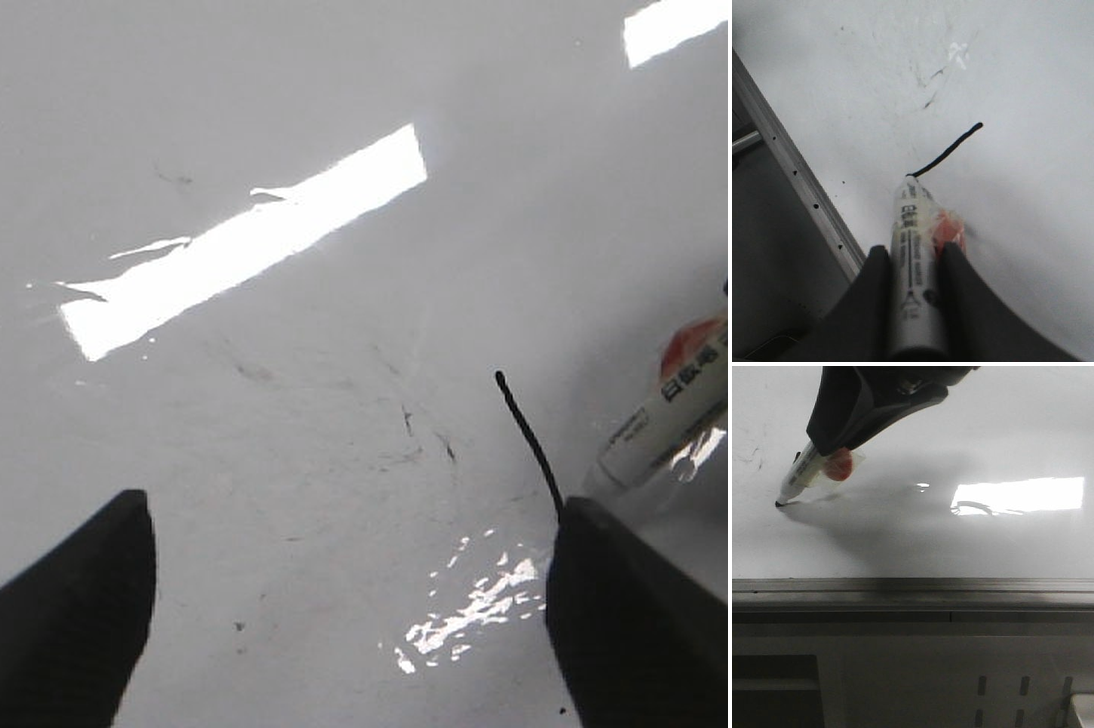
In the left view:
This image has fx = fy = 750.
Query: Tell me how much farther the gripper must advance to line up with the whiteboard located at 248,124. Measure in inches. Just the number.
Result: 6.8
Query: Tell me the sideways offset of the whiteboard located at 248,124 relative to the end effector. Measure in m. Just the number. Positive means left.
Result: +0.034
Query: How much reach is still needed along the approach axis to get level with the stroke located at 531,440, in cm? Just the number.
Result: 11.1
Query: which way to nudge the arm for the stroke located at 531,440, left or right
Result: right
